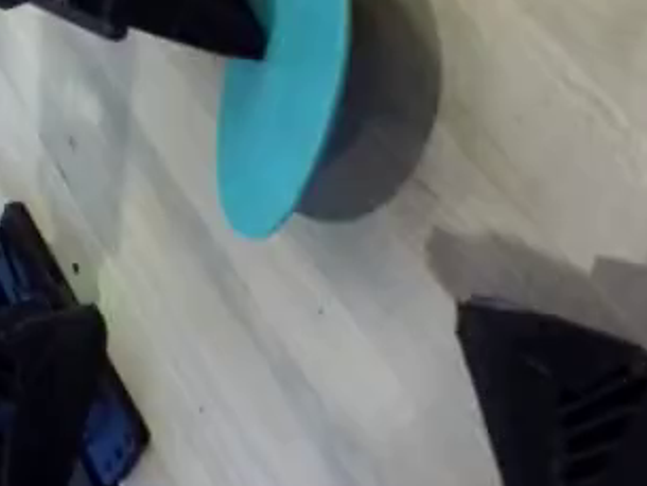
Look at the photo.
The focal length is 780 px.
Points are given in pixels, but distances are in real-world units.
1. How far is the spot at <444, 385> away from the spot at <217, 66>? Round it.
18 cm
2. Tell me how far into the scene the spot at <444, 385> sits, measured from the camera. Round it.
30 cm
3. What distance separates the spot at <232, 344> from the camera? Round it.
39 cm
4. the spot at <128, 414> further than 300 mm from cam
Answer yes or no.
Yes
